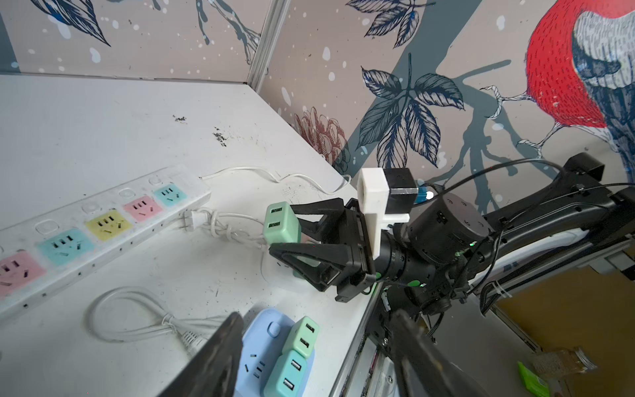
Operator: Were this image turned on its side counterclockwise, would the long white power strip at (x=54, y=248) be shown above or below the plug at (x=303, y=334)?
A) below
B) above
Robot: A) below
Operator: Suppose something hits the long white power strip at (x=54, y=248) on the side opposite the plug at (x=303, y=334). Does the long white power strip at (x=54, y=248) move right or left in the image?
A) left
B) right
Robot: B) right
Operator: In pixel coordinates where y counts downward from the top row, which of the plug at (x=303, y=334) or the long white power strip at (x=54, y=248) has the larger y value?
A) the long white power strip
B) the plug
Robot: B) the plug
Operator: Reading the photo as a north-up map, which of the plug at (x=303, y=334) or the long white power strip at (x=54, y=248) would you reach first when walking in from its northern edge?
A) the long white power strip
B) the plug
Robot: A) the long white power strip
